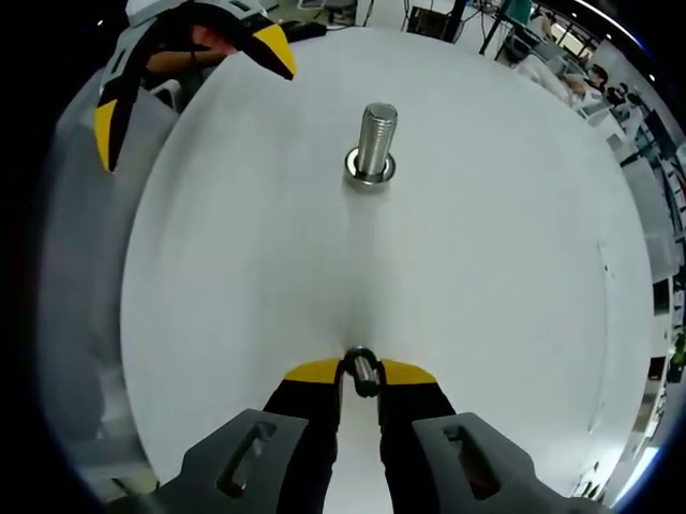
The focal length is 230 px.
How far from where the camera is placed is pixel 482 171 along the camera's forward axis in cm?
17.7

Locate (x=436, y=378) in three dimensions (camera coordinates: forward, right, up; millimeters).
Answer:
(133, 58, -80)

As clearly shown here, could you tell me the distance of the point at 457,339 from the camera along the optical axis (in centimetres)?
14.0

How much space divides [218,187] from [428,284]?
0.18m

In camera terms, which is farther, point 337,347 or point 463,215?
point 463,215

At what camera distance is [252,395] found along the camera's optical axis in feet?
0.40

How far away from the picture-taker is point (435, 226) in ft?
0.52

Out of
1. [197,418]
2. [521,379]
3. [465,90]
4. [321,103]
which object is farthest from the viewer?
[465,90]

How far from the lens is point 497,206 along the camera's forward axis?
16.9 centimetres

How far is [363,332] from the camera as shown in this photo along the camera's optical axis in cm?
13.8

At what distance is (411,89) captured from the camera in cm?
20.1

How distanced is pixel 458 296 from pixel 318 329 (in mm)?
98

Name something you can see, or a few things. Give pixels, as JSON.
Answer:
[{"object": "small upright bolt", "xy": [363, 369]}]

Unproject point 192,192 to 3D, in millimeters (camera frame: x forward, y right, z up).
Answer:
(155, -137, 60)

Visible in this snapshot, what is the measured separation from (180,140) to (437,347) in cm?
31.2

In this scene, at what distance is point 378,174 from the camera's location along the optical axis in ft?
0.48

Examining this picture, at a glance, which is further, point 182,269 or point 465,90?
point 465,90

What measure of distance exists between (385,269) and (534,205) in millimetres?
181
